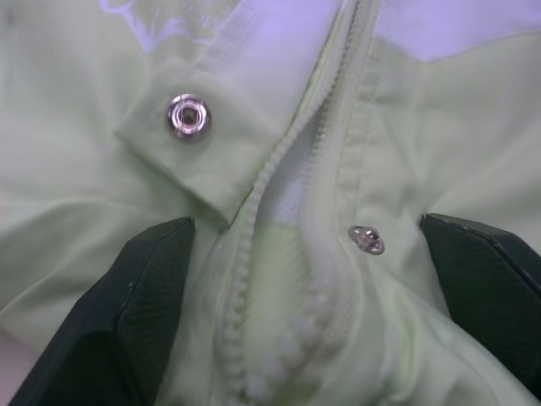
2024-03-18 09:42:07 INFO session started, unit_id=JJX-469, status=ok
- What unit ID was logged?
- The logged unit ID is JJX-469.
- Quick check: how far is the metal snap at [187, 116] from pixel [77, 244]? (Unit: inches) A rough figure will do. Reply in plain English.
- The distance is about 2 inches.
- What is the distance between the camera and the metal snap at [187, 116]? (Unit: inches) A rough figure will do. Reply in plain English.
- Roughly 4 inches.
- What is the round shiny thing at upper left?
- A metal snap
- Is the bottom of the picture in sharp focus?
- No, the bottom center is rather blurry.
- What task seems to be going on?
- The gripper seems to be handling the front of a pale green garment, perhaps to fasten or unfasten it.
